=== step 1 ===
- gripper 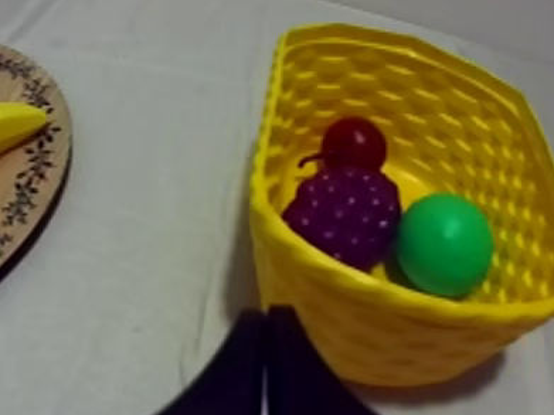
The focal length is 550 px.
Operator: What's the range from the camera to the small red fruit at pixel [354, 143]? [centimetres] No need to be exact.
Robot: 37 centimeters.
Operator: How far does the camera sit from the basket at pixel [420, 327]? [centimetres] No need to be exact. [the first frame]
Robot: 22 centimeters.
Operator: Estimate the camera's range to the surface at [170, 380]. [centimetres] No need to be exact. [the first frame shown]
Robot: 27 centimeters.
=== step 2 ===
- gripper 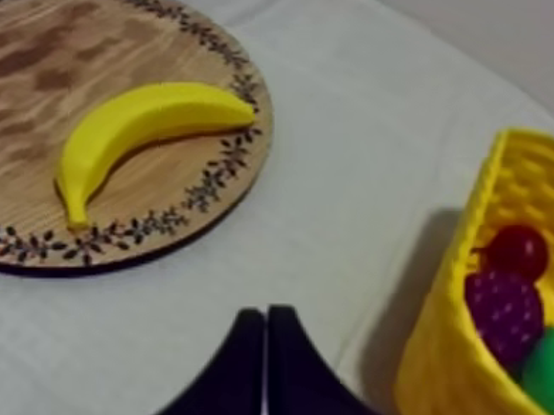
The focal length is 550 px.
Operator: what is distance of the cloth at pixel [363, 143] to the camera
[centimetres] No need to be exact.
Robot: 44 centimeters.
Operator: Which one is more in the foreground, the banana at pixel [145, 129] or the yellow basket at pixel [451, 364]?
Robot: The yellow basket.
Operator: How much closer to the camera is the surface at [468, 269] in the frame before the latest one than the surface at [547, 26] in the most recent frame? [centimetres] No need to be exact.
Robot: 24 centimeters.
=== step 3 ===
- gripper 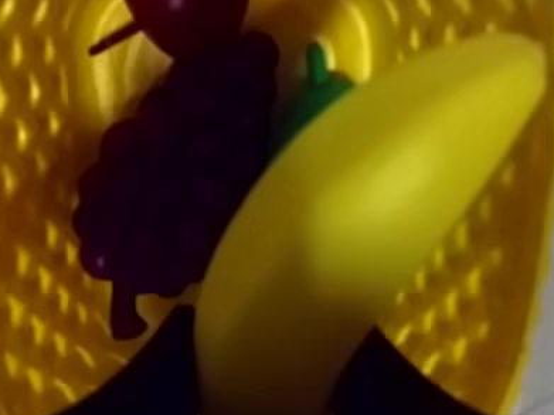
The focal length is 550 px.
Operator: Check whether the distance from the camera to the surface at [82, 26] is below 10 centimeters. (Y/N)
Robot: N.
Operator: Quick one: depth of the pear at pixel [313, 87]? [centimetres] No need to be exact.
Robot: 22 centimeters.
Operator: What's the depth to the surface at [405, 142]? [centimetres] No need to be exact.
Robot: 8 centimeters.
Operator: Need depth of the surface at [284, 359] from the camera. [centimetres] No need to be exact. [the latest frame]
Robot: 9 centimeters.
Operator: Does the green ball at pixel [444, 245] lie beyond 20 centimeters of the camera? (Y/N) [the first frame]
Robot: Y.
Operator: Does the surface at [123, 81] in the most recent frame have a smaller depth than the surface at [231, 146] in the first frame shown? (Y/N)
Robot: Y.
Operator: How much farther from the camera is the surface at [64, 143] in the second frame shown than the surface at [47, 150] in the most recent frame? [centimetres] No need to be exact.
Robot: 16 centimeters.
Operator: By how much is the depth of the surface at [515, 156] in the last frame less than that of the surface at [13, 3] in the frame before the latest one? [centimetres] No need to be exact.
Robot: 24 centimeters.
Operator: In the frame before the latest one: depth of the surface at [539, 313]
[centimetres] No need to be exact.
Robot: 33 centimeters.
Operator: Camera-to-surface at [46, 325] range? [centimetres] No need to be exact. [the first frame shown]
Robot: 28 centimeters.
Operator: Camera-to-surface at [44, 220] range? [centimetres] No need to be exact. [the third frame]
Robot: 18 centimeters.
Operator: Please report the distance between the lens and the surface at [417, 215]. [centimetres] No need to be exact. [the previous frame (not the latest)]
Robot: 41 centimeters.
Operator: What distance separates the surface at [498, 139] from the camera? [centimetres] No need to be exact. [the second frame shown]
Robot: 32 centimeters.
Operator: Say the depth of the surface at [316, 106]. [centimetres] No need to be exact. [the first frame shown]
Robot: 39 centimeters.
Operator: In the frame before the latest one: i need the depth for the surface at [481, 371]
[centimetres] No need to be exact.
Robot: 21 centimeters.
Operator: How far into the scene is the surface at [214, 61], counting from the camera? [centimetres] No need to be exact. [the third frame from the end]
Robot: 48 centimeters.
